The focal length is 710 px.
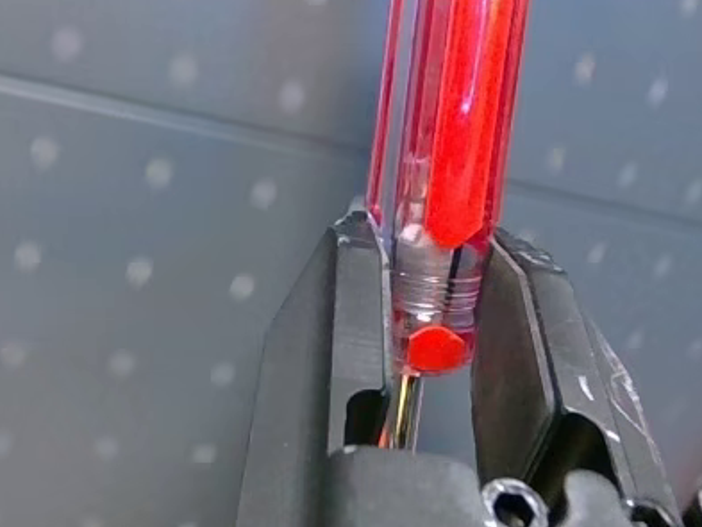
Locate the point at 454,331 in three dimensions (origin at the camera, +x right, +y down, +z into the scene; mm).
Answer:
(17, 11, 117)

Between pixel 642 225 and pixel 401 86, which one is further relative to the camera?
pixel 642 225

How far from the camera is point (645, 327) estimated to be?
209mm

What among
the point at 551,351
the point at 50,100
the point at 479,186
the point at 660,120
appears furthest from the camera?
the point at 660,120

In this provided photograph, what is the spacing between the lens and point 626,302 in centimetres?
20.4

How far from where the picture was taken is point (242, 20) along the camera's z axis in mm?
153

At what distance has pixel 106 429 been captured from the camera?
184 millimetres

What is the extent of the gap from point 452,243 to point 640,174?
0.102m

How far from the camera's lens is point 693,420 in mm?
227

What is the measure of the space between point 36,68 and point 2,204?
31 mm

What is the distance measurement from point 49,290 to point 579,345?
0.126 metres

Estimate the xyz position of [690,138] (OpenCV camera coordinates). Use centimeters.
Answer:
(9.4, -3.5, 18.9)

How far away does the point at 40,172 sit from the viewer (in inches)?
6.17

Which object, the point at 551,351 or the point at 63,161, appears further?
the point at 63,161

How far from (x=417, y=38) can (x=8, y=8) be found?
89 millimetres

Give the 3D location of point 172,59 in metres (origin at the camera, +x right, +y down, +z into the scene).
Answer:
(-0.039, -0.045, 0.153)

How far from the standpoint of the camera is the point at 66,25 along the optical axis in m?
0.147

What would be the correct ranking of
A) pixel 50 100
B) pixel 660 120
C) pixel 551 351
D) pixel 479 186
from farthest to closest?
pixel 660 120, pixel 50 100, pixel 479 186, pixel 551 351

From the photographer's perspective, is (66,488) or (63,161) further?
(66,488)

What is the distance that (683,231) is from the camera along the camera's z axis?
0.200m

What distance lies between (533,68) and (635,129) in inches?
1.39

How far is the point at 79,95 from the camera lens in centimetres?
15.2
